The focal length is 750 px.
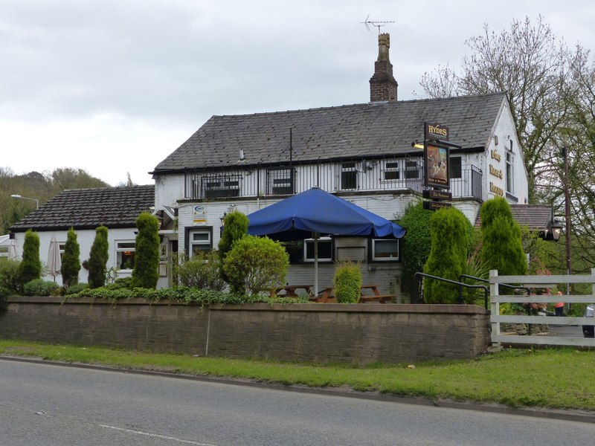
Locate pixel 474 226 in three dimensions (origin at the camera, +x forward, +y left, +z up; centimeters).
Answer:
(2369, -556, -11)

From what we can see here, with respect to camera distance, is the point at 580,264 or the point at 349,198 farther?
the point at 580,264

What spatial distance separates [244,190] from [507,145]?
10.5 m

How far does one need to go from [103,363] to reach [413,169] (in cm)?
1313

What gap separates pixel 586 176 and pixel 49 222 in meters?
24.9

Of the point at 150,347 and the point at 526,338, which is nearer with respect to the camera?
the point at 526,338

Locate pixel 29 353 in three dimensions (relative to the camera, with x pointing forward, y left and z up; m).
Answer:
(17.48, 6.22, -3.03)

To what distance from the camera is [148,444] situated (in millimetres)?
7926

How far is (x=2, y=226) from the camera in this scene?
172ft

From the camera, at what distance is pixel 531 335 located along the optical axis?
46.9 feet

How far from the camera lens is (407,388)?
11375 mm

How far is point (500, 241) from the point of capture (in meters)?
17.7

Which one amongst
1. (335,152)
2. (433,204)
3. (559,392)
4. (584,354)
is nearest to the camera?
(559,392)

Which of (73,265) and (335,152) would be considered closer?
(73,265)

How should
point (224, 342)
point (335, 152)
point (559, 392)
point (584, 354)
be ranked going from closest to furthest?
point (559, 392) < point (584, 354) < point (224, 342) < point (335, 152)

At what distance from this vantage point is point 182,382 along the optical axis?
13.5m

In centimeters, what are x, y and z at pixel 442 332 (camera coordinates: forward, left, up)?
(1407, -270, -205)

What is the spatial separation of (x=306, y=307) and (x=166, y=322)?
12.2 ft

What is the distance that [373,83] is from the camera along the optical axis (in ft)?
101

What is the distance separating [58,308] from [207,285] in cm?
431

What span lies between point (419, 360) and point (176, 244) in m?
16.8

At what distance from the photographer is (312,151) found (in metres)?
27.0

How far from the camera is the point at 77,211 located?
33.5 meters
